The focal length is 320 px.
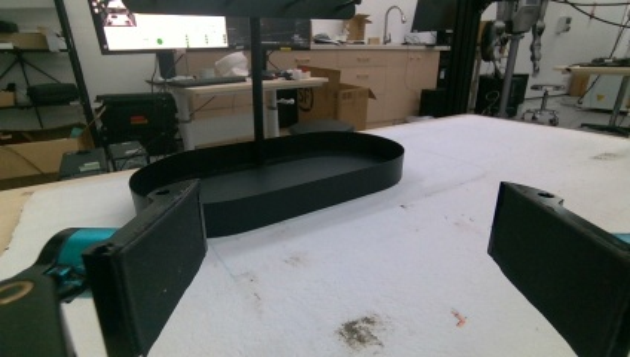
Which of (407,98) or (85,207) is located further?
(407,98)

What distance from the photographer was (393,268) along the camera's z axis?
0.22 meters

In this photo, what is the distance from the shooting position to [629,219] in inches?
10.88

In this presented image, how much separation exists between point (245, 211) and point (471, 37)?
4.978 feet

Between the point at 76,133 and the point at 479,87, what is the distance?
3824 mm

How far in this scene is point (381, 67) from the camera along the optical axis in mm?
3108

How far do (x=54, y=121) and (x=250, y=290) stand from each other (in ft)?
10.46

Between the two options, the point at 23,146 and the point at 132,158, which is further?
the point at 23,146

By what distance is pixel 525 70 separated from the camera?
3927mm

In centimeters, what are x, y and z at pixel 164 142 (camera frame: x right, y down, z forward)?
(-122.6, -29.6, 261.0)

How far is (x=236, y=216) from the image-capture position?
0.26 meters

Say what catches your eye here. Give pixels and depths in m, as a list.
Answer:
- bright monitor (159,29): 1.516 m

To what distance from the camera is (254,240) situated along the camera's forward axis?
10.09 inches

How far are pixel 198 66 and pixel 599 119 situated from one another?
413.2 cm

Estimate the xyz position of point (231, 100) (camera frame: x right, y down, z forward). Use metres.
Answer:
(-0.554, -0.514, 2.122)

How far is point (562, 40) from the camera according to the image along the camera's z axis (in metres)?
3.83

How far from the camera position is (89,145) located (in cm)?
233.4

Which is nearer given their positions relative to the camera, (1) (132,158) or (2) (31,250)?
(2) (31,250)
